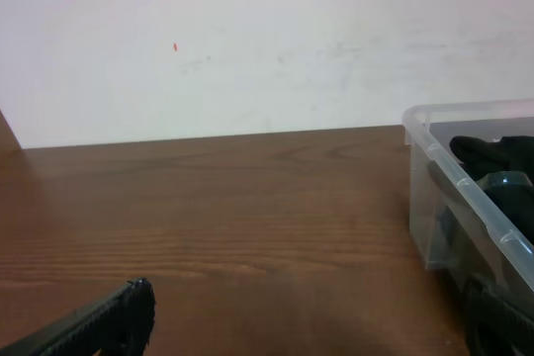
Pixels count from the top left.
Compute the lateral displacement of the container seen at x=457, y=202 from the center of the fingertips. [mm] right 100 mm
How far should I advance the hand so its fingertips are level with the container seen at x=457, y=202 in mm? 104 mm
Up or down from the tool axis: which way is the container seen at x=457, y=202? down
